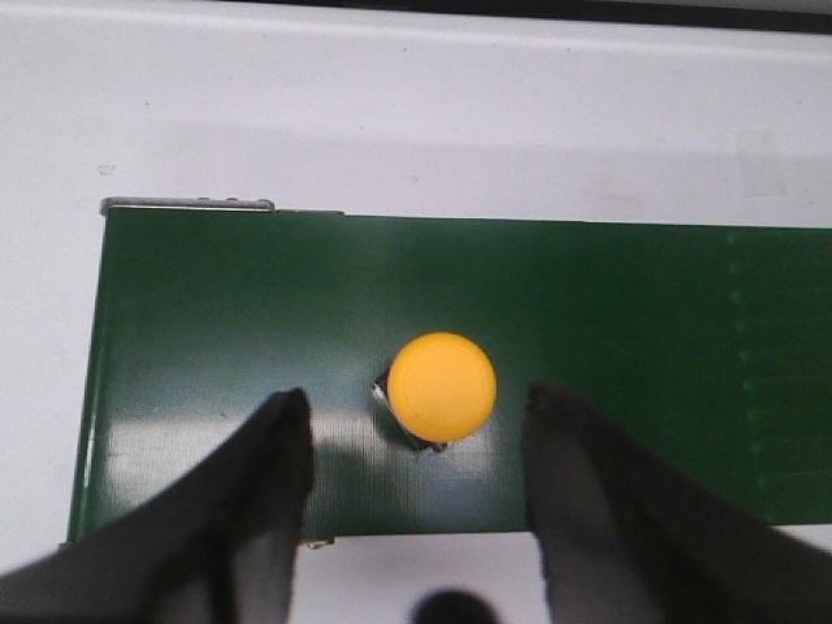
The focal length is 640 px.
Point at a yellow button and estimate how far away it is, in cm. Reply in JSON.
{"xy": [440, 380], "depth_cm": 19.2}
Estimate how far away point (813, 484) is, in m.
0.297
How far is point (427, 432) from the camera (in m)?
0.190
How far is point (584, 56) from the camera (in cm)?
42.4
